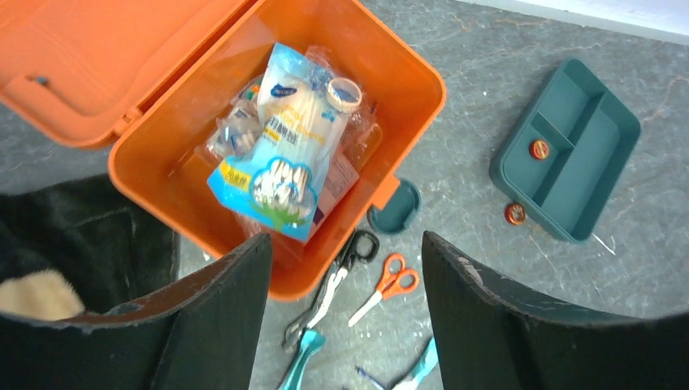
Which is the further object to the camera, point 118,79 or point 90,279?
point 90,279

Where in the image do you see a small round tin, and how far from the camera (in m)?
[538,148], 0.451 m

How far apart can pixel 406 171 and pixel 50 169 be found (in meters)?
0.347

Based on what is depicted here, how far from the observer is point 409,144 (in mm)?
274

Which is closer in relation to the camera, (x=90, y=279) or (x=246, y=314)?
(x=246, y=314)

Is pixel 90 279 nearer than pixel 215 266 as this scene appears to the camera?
No

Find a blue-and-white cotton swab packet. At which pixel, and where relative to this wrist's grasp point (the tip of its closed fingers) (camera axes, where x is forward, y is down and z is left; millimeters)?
[279,155], offset (142, -52, 56)

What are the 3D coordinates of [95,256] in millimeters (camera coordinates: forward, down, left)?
(296, 51, 217)

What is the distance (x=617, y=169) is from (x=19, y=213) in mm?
662

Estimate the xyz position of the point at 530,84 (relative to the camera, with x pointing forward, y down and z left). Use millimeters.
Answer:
(470, -150, -244)

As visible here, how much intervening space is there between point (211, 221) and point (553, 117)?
1.476 feet

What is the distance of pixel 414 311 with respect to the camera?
39.0 centimetres

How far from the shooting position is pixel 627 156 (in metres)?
0.473

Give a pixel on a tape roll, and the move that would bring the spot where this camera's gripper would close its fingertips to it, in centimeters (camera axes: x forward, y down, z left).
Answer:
(344, 93), offset (18.8, -11.7, 0.3)

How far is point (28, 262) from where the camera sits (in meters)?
0.238

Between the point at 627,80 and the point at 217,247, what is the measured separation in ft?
2.022

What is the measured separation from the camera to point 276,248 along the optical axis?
32.1 cm

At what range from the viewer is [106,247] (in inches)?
11.73

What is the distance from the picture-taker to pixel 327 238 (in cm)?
29.7

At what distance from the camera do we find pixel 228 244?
315 mm
